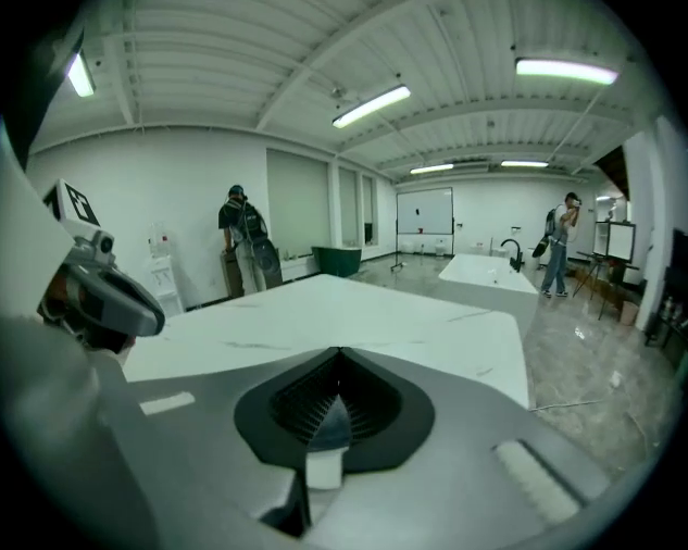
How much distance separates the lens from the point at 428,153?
3.45 metres

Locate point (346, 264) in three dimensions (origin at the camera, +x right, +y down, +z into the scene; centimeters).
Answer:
(4.3, -20.9, 329.6)

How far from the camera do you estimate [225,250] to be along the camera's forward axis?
1943mm

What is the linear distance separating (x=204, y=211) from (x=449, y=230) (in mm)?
4334

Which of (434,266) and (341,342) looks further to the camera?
(434,266)

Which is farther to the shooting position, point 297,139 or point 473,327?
point 297,139

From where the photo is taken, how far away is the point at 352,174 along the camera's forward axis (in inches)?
162.98

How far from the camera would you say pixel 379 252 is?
17.231 ft

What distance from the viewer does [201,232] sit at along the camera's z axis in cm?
195.7

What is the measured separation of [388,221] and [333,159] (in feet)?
9.22

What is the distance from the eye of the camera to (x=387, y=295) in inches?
19.54

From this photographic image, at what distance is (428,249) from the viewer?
16.756 feet

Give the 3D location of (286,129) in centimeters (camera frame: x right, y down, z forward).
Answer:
(-106.0, -266.7, 230.5)

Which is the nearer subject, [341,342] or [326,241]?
[341,342]

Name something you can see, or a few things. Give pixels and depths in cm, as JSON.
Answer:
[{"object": "hall", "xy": [241, 251], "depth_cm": 177.8}]

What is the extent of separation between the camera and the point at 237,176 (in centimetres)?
215.1

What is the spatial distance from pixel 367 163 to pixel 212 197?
3920 millimetres

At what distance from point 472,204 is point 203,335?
6.02 m
